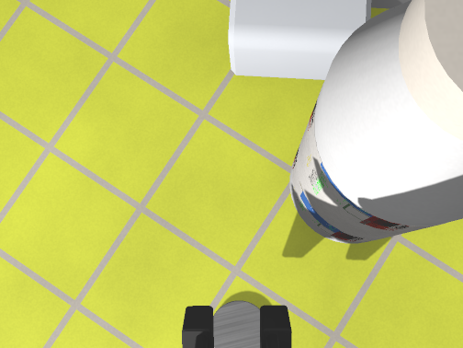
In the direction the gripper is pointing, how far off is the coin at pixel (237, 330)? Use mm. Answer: About 21 millimeters.
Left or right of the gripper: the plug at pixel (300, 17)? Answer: Right.
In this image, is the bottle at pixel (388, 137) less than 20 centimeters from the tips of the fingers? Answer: Yes.
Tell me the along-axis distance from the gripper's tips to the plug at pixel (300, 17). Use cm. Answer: About 3.1 centimeters.
